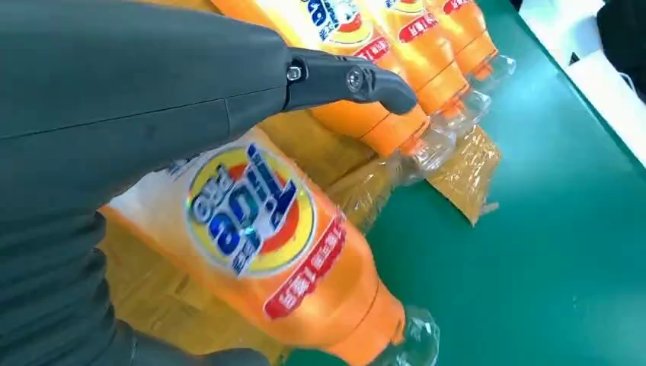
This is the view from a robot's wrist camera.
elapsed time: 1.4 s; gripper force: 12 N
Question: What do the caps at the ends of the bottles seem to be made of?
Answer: Clear plastic

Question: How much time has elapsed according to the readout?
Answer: The elapsed time is 1.4 s.

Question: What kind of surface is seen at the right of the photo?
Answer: A smooth green tabletop

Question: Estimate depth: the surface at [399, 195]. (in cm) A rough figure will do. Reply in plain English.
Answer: 31 centimetres or so.

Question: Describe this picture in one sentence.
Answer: A dark gripper is by an orange bottle with a round yellow, red and blue label, with more orange bottles lying nearby on a green surface.

